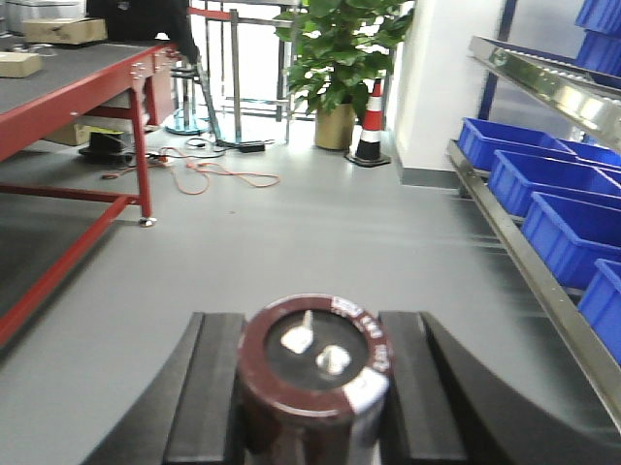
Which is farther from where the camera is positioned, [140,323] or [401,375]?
[140,323]

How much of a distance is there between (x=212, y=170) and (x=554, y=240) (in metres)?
1.916

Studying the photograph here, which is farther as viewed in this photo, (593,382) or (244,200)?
(244,200)

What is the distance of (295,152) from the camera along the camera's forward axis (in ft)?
10.354

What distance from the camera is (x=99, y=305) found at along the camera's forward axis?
1.753 m

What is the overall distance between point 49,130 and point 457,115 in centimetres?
197.1

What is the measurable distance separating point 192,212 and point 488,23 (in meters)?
1.736

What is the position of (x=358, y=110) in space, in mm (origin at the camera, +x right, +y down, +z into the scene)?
(305, -670, 3029)

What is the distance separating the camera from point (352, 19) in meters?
2.833

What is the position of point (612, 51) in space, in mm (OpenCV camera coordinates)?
(1254, -686, 2003)

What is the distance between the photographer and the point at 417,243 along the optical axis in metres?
2.254

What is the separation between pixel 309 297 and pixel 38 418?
1.544 meters

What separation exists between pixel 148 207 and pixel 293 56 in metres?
1.450

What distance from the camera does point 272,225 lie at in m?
2.324

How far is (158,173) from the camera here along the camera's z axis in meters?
2.758

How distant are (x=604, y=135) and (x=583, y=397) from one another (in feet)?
2.706

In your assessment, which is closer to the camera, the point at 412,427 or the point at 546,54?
the point at 412,427

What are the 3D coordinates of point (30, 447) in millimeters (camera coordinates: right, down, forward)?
(-730, 604, 1260)

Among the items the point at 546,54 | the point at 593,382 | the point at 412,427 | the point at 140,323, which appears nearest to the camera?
the point at 412,427

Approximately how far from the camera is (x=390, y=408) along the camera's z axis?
9.1 centimetres

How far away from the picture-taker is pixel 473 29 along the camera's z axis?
94.76 inches

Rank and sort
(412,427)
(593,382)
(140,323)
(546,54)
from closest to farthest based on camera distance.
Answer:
1. (412,427)
2. (593,382)
3. (140,323)
4. (546,54)

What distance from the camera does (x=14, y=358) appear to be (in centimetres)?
151.7
